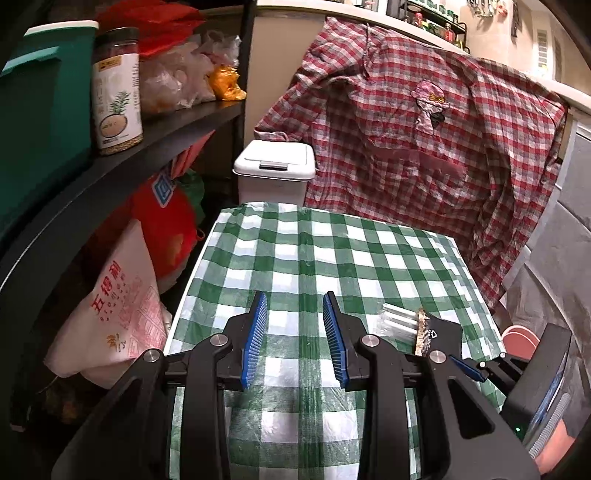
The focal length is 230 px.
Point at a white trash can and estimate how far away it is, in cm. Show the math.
Position in the image: (272, 170)
Edge pixels: (233, 170), (315, 174)
Size in pixels = √((315 − 233)² + (174 − 170)²) = 82 px
Actual size ≈ 19.1 cm
Depth = focal length × actual size ÷ size in pixels = 230 × 19.1 ÷ 82 = 53.6 cm
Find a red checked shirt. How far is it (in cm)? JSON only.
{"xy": [419, 135], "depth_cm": 52.5}
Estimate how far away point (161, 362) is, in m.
0.062
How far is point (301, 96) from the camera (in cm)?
54.3
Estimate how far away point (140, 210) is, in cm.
31.6
